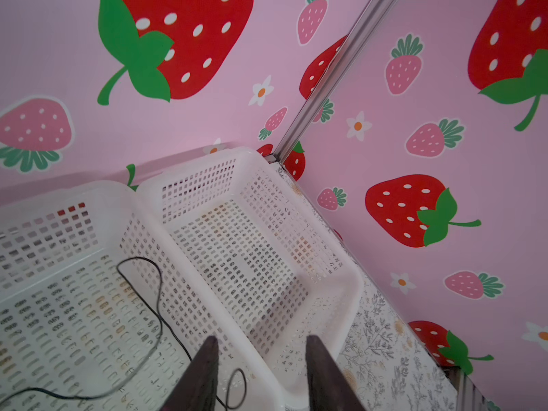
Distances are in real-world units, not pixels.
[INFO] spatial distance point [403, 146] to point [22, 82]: 607 mm
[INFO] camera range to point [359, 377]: 439 mm
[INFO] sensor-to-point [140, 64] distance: 267 mm
